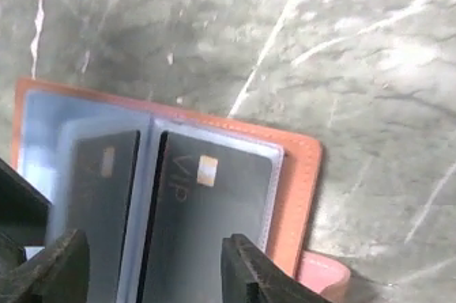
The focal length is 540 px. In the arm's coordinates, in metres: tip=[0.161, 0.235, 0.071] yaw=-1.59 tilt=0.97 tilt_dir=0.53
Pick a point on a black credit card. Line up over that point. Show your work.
Black credit card: at (211, 190)
Going straight down, the gripper lands at: (258, 214)
Offset right in the image ≈ -0.021 m
Offset up in the image ≈ 0.007 m
Image right, in the arm's axes = (cos(yaw), sin(yaw)) = (cos(-1.59), sin(-1.59)) = (-0.019, -1.000)
Image up, in the arm's axes = (-sin(yaw), cos(yaw)) = (1.000, -0.019)
Move = offset right × image right + offset up × image up = -0.021 × (-0.019, -1.000) + 0.007 × (1.000, -0.019) = (0.007, 0.021) m
Target = tip + move = (0.161, 0.235) + (0.007, 0.021) = (0.168, 0.256) m
Distance to move = √(0.007² + 0.021²) = 0.022 m
Lined up before the move (within 0.02 m)? 0.022 ≥ 0.02, so no
